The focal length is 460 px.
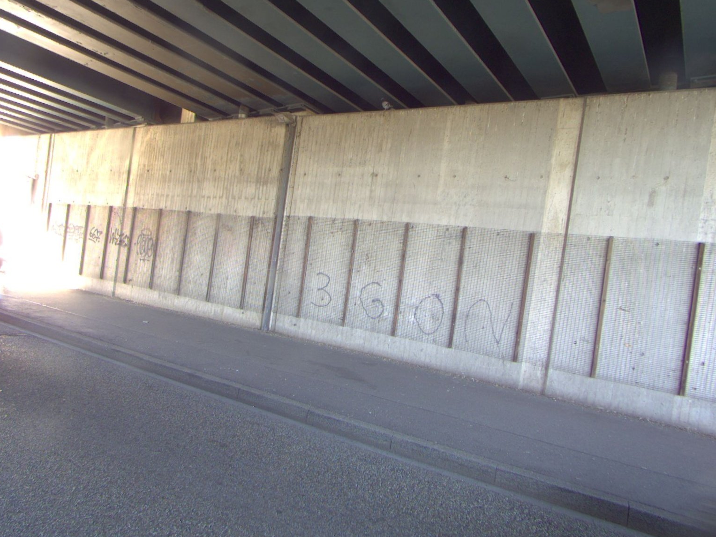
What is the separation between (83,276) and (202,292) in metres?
4.93

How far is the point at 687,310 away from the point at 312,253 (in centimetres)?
617

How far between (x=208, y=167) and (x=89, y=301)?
14.5ft

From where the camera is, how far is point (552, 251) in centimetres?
744

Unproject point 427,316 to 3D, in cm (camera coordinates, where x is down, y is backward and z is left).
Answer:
(81, -821, -121)

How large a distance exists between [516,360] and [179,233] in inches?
325

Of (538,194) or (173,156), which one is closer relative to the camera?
(538,194)

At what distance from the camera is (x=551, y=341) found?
7.31 meters

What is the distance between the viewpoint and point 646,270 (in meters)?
6.81

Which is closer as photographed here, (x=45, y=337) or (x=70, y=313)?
(x=45, y=337)

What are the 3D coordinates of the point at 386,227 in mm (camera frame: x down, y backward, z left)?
(-740, -8722, -512)

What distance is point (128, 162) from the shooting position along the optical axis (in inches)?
491

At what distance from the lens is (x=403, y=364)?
27.0 ft

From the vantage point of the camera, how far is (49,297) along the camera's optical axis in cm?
1093

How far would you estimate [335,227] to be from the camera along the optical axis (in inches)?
363

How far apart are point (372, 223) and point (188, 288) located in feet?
16.6

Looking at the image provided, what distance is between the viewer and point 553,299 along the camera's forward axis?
24.2 feet

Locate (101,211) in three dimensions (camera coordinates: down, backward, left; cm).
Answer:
(-157, -1287, 734)

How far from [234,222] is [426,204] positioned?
4.55 metres

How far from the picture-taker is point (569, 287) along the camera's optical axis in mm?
7236

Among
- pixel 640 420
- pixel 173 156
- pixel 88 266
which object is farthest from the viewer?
pixel 88 266

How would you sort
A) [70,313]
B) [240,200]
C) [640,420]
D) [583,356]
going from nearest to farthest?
1. [640,420]
2. [583,356]
3. [70,313]
4. [240,200]

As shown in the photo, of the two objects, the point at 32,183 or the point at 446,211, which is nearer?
the point at 446,211
